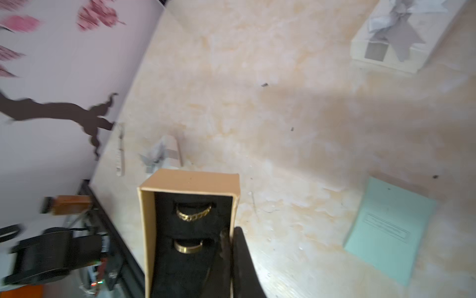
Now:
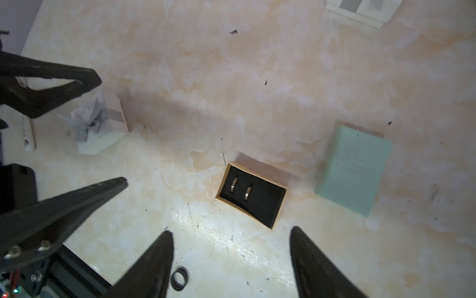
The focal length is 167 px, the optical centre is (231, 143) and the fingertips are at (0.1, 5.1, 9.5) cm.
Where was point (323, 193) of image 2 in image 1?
[351, 248]
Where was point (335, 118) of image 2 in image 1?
[366, 167]
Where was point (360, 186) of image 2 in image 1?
[394, 248]
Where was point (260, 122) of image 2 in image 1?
[286, 166]
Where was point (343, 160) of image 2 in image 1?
[373, 215]
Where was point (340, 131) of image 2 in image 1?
[368, 183]
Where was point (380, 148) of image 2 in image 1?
[419, 207]
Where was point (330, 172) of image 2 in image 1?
[358, 227]
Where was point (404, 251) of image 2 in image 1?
out of view
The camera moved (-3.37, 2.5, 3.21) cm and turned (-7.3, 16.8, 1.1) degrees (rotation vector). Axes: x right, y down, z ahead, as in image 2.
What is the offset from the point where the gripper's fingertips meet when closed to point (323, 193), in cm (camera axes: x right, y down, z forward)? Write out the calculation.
Match in image 1: (351, 248)
Lens distortion: small
Corrected for the turn = (351, 248) rotated by (7.3, -16.8, -1.1) degrees = (285, 207)
Parallax in x = 285 − 323 = -38 px
Pixels from centre = 285 − 231 = 54 px
Depth = (focal length × move right − pixels from centre × move ahead) ÷ parallax = (167 × (-3.37) − 54 × 3.21) ÷ (-38) = (-562.79 − 173.34) ÷ (-38) = -736.13 ÷ (-38) = 19.4 cm
Right of the camera ≈ 10.7 cm
Down from the camera ≈ 5.4 cm
Offset = (right, down, depth) − fingertips = (10.7, 5.4, 19.4) − (0.1, 5.1, 9.5) = (10.6, 0.3, 9.9) cm
Would closing now pinch that exact spot? no
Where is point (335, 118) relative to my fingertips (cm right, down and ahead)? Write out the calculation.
Match in image 1: (366, 167)
Lens distortion: small
Corrected for the turn = (366, 167) rotated by (7.3, -16.8, -1.1) degrees = (298, 142)
Parallax in x = 298 − 335 = -37 px
Pixels from centre = 298 − 231 = 67 px
Depth = (focal length × move right − pixels from centre × move ahead) ÷ parallax = (167 × (-3.37) − 67 × 3.21) ÷ (-37) = (-562.79 − 215.07) ÷ (-37) = -777.86 ÷ (-37) = 21.0 cm
Right of the camera = (x − centre x) × depth ÷ focal length = (335 − 231) × 21.0 ÷ 167 = 13.1 cm
Down from the camera = (y − centre y) × depth ÷ focal length = (118 − 143) × 21.0 ÷ 167 = -3.1 cm
Offset = (right, down, depth) − fingertips = (13.1, -3.1, 21.0) − (0.1, 5.1, 9.5) = (13.0, -8.2, 11.5) cm
Would closing now pinch that exact spot? no
